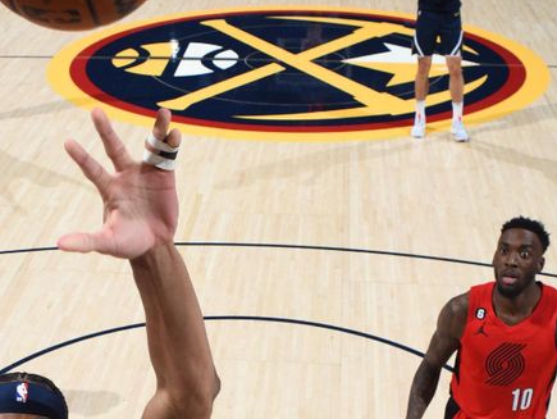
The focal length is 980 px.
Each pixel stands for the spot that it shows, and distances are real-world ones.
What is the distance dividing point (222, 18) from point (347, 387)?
7.41m

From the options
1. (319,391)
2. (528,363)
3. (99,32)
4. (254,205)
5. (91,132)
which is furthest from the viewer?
(99,32)

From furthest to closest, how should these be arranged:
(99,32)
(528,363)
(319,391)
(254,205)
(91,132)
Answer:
(99,32)
(91,132)
(254,205)
(319,391)
(528,363)

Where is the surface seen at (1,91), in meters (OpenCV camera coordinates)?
(-2.67, -1.14, 9.30)

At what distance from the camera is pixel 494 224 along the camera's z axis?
22.5 ft

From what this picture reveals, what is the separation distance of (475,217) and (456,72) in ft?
5.17

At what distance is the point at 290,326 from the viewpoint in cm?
564

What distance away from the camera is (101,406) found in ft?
16.0

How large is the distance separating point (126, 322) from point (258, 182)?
2159 millimetres

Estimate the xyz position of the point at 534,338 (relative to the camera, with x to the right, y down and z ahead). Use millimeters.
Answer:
(882, 448, 3445)

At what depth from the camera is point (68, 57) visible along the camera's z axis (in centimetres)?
1038

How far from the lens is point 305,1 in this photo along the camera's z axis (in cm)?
1243

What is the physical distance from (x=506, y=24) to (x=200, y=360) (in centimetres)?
1009

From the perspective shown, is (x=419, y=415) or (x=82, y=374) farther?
(x=82, y=374)

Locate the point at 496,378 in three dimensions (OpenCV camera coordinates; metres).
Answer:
(0.76, 0.60, 3.50)

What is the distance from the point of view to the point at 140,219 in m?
1.96

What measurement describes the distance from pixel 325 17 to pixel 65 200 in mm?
5512

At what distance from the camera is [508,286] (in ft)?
11.4

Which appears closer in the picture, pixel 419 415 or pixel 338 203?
pixel 419 415

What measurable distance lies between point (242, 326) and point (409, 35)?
6.20 metres

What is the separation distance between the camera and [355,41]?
35.4 feet

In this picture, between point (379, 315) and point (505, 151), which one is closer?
point (379, 315)

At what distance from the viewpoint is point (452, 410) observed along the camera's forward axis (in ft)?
12.1
